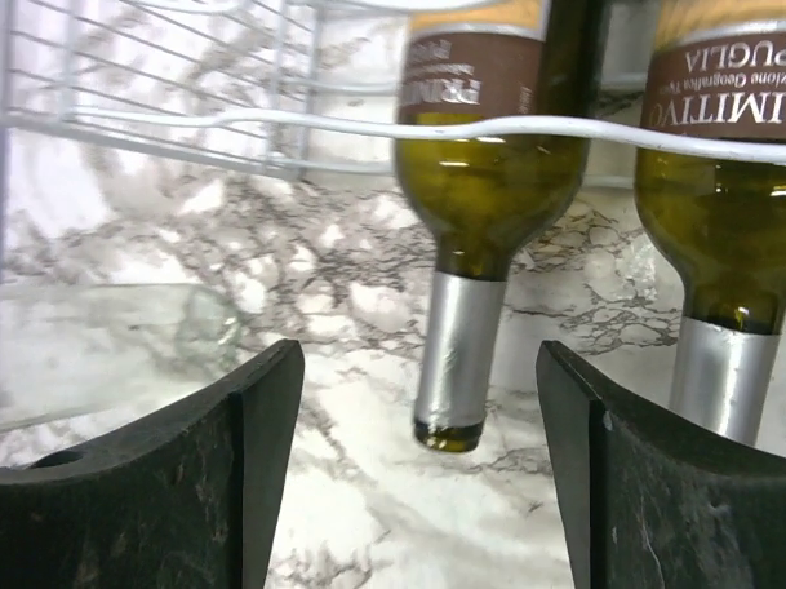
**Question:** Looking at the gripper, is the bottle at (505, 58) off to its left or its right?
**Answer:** right

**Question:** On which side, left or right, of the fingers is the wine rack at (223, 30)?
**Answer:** left

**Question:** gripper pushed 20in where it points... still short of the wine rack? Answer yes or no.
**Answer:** no

